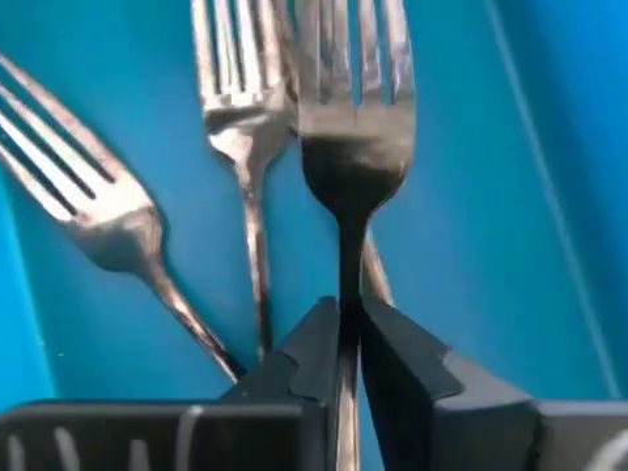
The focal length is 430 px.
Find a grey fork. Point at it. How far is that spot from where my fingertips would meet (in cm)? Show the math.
Where the fingertips would meet: pixel (354, 310), depth ≈ 10.9 cm
Grey fork: pixel (107, 216), depth ≈ 12.6 cm
Ahead = object depth − fingertip depth = 12.6 − 10.9 = 1.7 cm
Right of the fingertips ≈ -7.2 cm
Down from the fingertips ≈ -2.5 cm
Total distance = √(ahead² + right² + down²) = √(1.7² + (-7.2)² + (-2.5)²) = 7.8 cm
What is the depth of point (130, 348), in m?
0.12
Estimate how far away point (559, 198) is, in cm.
13.7
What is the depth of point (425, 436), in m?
0.06
